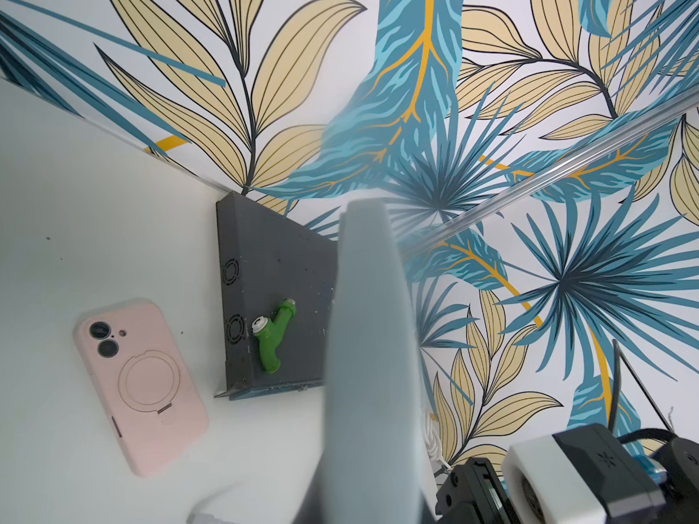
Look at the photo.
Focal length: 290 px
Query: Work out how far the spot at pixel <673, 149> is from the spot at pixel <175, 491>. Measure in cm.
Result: 107 cm
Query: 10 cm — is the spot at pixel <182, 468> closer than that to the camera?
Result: no
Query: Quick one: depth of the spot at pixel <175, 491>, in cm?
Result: 29 cm
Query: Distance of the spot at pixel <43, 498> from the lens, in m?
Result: 0.23 m
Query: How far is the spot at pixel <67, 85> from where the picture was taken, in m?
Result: 0.36 m
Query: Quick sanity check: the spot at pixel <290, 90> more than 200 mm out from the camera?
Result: yes
